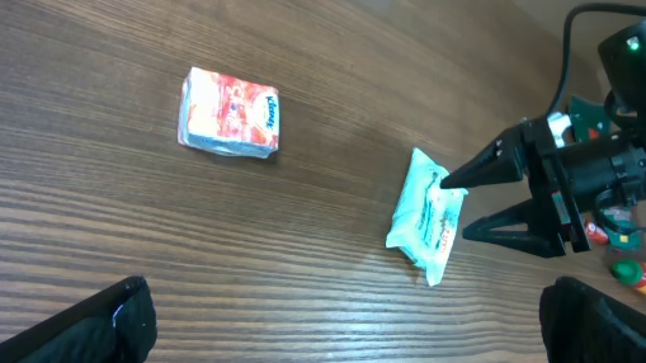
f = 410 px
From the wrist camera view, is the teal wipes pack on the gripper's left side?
no
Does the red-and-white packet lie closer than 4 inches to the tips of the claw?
no
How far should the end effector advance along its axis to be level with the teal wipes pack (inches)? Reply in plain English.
10.1 inches forward.
